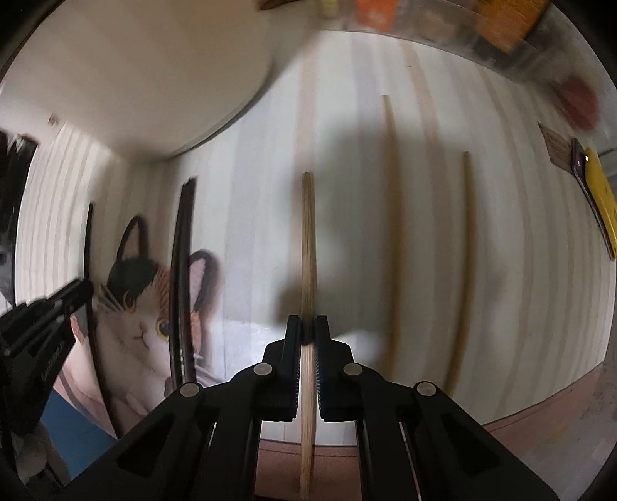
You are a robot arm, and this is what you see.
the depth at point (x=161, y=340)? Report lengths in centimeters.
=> 13.5 cm
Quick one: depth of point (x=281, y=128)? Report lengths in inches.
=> 5.5 in
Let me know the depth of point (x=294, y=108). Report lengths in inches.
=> 5.5 in
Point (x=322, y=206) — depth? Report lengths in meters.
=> 0.135 m
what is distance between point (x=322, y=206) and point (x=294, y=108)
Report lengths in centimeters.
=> 7.6 cm
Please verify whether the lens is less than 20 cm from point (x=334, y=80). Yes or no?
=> yes
